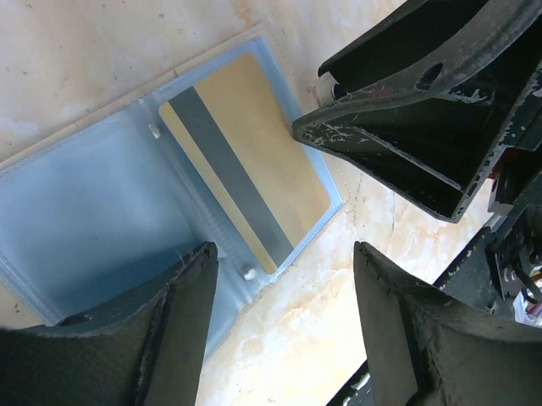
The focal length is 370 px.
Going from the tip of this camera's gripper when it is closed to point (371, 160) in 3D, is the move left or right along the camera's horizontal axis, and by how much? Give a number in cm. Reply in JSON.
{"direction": "right", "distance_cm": 3.9}

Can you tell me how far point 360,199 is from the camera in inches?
8.66

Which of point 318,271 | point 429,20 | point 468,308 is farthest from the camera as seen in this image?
point 318,271

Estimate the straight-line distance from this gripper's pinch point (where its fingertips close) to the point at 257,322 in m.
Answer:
0.05

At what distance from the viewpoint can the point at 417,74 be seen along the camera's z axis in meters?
0.11

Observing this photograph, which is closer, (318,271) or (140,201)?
(140,201)

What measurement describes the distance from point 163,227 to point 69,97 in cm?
5.5

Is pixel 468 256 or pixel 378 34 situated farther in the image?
pixel 468 256

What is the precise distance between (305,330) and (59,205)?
0.429ft

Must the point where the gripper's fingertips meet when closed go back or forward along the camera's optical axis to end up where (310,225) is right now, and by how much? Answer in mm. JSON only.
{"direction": "forward", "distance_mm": 41}

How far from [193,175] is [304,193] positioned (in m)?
0.06

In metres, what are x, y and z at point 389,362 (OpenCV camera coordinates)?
(0.032, 0.043, 0.096)

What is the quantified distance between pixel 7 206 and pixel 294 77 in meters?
0.13

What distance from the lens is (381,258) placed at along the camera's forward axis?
12.1 centimetres

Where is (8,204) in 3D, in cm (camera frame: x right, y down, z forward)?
(-8.1, 0.0, 11.5)

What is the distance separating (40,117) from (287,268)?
121mm

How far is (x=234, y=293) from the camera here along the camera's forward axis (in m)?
0.17

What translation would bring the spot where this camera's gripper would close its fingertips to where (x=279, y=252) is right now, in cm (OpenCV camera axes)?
(-0.1, 0.4, 2.6)

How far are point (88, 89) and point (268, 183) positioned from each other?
3.20 inches

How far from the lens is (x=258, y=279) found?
0.565 ft

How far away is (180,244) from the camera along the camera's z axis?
0.15 metres

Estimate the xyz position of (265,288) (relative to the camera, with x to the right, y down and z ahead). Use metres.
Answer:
(-0.003, 0.041, 0.176)

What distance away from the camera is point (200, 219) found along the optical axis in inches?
6.03

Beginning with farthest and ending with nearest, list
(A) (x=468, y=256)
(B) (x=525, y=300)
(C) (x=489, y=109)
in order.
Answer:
(B) (x=525, y=300)
(A) (x=468, y=256)
(C) (x=489, y=109)

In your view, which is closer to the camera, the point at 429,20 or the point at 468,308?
the point at 468,308

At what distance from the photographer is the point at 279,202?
0.576 ft

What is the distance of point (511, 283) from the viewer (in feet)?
1.12
